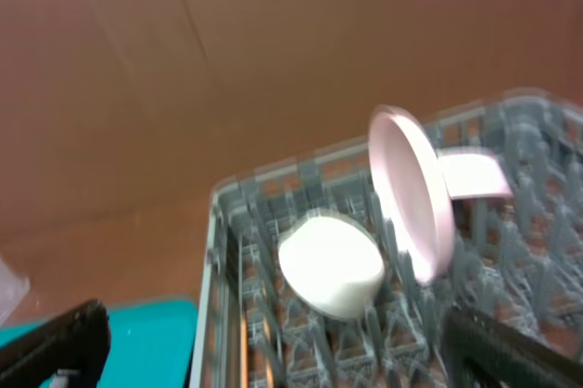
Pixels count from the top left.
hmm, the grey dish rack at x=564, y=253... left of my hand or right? Right
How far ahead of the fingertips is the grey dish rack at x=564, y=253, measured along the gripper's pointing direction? Roughly 23.4 cm
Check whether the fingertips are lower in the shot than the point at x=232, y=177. Yes
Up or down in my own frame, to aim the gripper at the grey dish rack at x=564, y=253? Down
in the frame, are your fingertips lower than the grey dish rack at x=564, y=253 Yes
